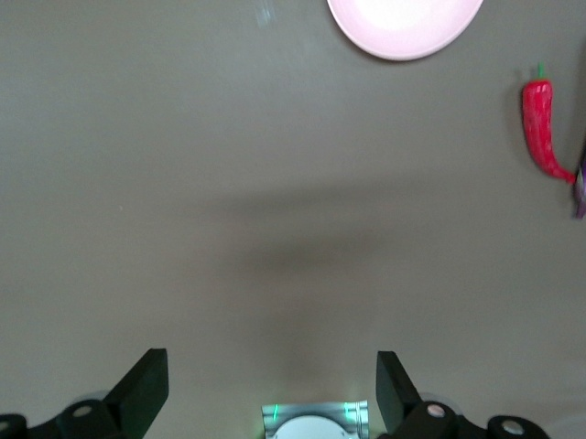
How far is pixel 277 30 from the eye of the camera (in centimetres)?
45.7

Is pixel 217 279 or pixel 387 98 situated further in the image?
pixel 217 279

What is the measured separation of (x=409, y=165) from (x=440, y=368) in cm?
35.7

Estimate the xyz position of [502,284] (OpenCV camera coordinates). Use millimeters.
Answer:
(324, 97, 554)

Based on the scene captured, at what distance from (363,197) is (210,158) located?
0.228 metres

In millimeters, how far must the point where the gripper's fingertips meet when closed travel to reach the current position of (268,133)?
383

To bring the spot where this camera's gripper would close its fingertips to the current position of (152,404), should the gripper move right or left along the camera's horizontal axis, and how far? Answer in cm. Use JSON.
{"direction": "left", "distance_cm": 4.5}

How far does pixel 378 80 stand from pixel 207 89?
9.10 inches

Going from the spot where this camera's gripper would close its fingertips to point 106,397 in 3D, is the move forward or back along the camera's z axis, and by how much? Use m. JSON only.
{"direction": "back", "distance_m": 0.050}

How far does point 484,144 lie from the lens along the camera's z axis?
1.610 feet

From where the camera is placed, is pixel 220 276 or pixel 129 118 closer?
pixel 129 118

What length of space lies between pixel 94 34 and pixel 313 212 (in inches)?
14.99

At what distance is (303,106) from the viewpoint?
484 mm

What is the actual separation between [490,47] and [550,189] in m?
0.220

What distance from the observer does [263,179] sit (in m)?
0.517

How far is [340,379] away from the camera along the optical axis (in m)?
0.620

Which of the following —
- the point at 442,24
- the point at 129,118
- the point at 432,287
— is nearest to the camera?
the point at 442,24

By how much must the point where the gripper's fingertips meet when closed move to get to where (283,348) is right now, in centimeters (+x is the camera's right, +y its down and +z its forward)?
(-1.1, 15.2, 44.1)

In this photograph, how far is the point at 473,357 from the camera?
0.596 meters

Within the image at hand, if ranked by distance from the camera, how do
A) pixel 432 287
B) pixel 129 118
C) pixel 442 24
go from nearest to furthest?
1. pixel 442 24
2. pixel 129 118
3. pixel 432 287

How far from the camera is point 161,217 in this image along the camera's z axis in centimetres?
54.1

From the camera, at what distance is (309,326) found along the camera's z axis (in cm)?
59.0

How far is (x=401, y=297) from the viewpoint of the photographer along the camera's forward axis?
0.567 m

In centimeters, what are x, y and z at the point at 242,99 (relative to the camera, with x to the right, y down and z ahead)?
(-7.3, -17.0, 48.4)

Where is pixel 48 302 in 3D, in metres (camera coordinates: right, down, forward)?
(-0.418, 0.134, 0.596)

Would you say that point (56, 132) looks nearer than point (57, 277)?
Yes

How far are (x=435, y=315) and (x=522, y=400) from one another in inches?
9.49
